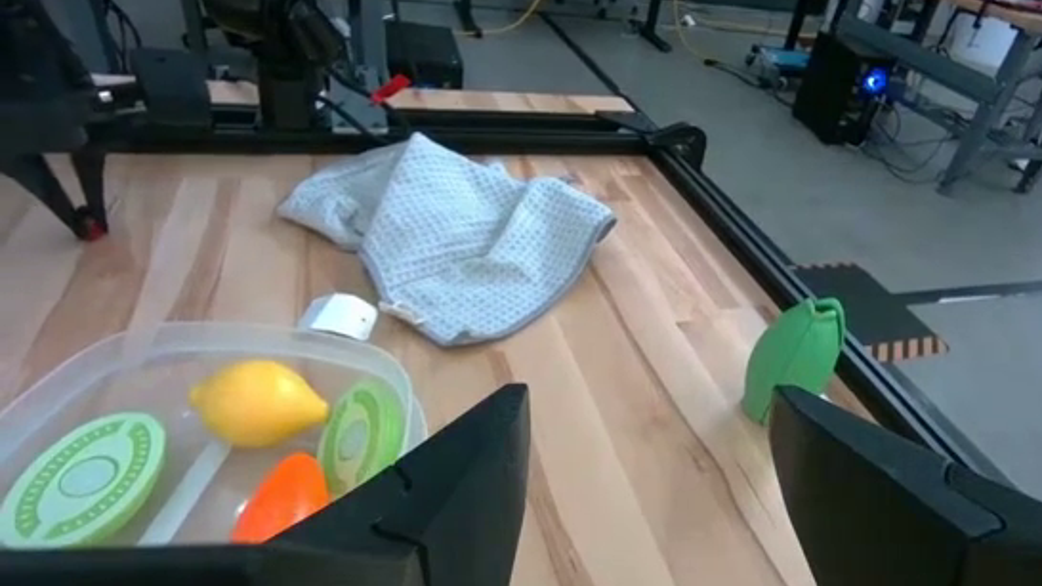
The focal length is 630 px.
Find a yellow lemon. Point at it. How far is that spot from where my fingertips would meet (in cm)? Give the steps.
Where the fingertips would meet: at (669, 411), depth: about 10.9 cm
Yellow lemon: at (256, 403), depth: about 30.0 cm
Ahead = object depth - fingertip depth = 30.0 - 10.9 = 19.1 cm
Right of the fingertips: about -18.0 cm
Down from the fingertips: about 2.9 cm
Straight-line distance = sqrt(ahead^2 + right^2 + down^2) = sqrt(19.1^2 + (-18.0)^2 + 2.9^2) = 26.4 cm
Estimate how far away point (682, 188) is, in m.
0.66
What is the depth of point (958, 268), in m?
2.62
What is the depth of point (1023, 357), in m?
2.18
